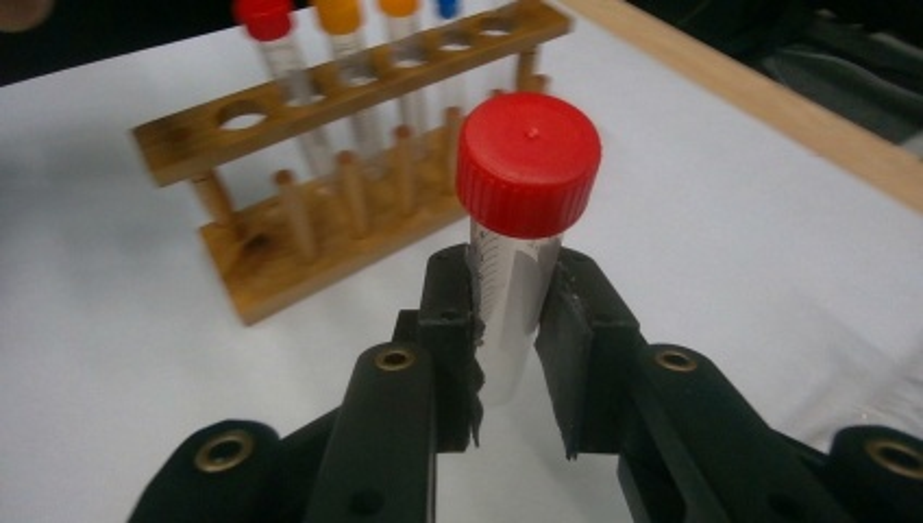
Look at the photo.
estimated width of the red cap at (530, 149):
2 cm
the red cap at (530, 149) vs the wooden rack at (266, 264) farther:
the wooden rack
